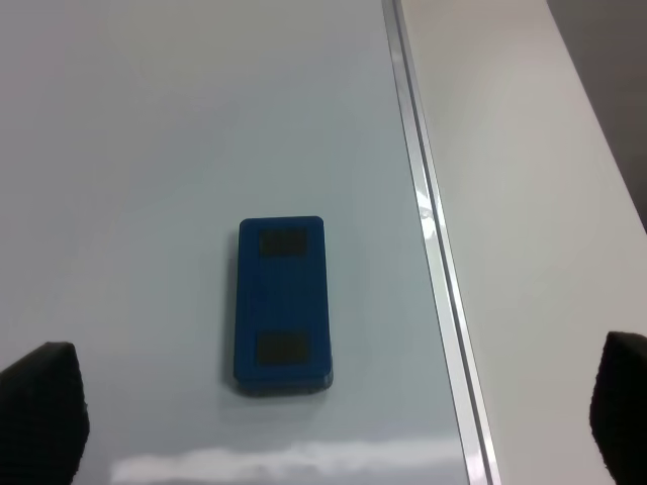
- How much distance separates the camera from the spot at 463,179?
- 0.460 m
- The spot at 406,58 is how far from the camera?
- 0.523 m
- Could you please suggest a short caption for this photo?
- Blue block on a pale surface
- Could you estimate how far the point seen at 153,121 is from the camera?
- 0.472 m
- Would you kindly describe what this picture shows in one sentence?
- A dark blue rectangular block with two dark patches lies on a smooth, pale surface beside a shiny metallic strip, with black gripper tips at the lower left and right edges.
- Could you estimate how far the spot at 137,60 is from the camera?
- 0.502 m
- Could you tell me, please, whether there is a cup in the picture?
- No, there isn't.
